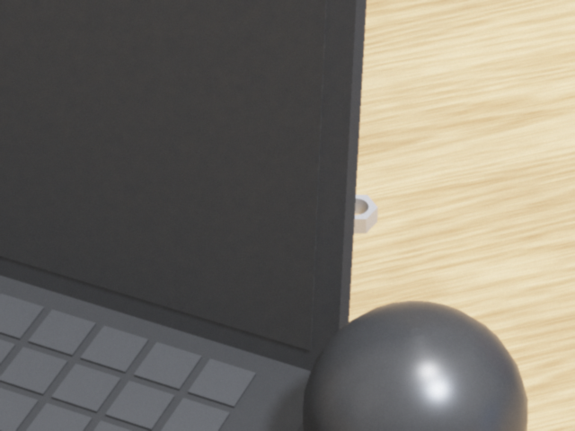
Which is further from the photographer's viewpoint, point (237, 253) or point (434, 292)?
point (434, 292)

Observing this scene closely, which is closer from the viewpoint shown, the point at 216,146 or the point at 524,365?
the point at 216,146

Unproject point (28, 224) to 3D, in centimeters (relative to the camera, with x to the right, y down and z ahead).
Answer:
(-8.4, 0.3, 77.5)

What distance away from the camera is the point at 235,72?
70.7 cm

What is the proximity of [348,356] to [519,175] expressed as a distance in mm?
174

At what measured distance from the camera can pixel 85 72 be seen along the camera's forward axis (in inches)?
28.79

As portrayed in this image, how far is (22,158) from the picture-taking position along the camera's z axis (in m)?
0.761

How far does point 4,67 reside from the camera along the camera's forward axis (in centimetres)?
74.4

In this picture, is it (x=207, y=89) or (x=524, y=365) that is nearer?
(x=207, y=89)

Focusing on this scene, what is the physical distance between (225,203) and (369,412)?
90 millimetres

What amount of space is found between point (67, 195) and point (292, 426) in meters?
0.103

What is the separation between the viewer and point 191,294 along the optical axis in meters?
0.760

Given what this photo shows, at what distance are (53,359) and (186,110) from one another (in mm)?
97

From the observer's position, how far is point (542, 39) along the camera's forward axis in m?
0.905

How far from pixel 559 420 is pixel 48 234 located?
0.569 ft

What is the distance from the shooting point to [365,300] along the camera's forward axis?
0.798m

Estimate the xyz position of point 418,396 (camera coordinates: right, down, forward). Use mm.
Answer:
(37, 51, 679)

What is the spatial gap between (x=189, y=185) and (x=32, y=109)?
0.056 meters

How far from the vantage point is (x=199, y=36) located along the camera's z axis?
0.705 m

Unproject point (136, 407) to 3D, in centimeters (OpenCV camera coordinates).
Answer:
(-4.7, 5.9, 74.5)

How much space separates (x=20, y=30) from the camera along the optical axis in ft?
2.407
